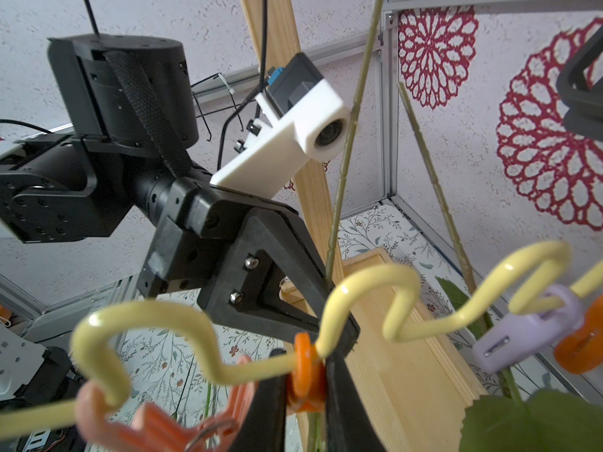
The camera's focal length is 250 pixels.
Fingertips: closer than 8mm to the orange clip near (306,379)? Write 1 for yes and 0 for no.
0
